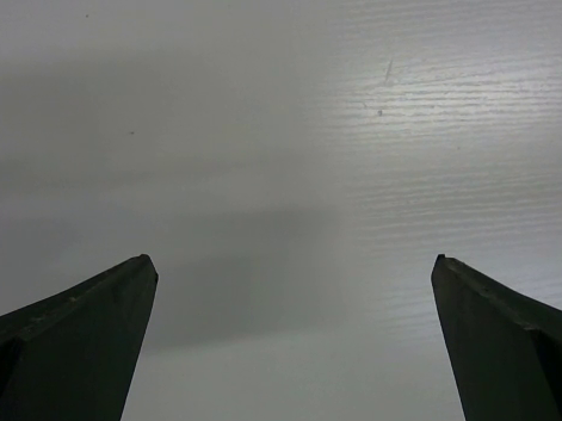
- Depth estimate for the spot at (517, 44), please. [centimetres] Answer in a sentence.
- The distance between the lens and the spot at (517, 44) is 22.1 cm.
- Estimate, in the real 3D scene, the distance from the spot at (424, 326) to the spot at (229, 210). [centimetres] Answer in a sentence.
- The distance of the spot at (424, 326) from the spot at (229, 210) is about 12.1 cm.
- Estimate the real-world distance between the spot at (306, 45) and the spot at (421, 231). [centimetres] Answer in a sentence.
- The vector from the spot at (306, 45) to the spot at (421, 231) has a length of 10.9 cm.
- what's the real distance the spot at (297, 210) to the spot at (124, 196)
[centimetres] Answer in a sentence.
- From the spot at (297, 210) to the spot at (124, 196) it is 8.4 cm.
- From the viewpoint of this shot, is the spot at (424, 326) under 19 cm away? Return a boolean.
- false
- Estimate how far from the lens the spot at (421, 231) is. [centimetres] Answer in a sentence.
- The spot at (421, 231) appears at a camera distance of 23.8 cm.
